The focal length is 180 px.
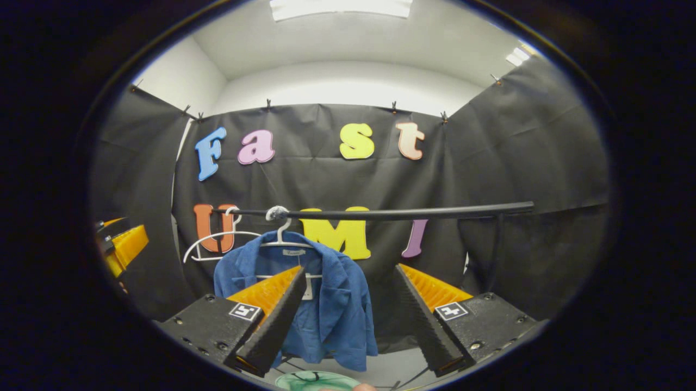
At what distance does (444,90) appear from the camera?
1.38m

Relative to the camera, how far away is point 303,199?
2.684 ft

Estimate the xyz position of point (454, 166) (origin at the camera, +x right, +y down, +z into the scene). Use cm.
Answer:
(68.3, -24.3, 96.7)

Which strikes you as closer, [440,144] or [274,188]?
[274,188]

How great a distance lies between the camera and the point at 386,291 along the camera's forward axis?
86.9 cm

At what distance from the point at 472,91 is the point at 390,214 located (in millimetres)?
2563

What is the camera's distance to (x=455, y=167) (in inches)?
37.34

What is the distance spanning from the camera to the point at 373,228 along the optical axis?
2.804 ft

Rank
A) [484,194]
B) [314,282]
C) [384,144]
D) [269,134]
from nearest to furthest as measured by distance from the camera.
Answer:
[314,282], [484,194], [269,134], [384,144]

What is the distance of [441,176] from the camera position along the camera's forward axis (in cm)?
98.7

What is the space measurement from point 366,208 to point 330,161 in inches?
13.11

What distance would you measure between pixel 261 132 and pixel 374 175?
2.288ft

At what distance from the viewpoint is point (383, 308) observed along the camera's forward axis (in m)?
0.87

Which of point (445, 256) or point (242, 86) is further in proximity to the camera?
point (242, 86)

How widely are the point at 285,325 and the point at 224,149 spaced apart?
103.9 cm

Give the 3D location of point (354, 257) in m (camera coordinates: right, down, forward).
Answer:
(0.024, 0.323, 0.813)

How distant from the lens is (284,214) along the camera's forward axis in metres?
0.37

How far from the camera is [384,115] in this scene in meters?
0.98

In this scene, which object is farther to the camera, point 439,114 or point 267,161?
point 439,114

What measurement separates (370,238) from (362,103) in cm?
101.1

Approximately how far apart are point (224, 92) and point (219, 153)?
58.96 inches

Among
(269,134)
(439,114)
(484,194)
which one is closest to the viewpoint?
(484,194)

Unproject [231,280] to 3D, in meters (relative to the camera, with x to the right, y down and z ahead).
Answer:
(-0.290, 0.225, 0.309)
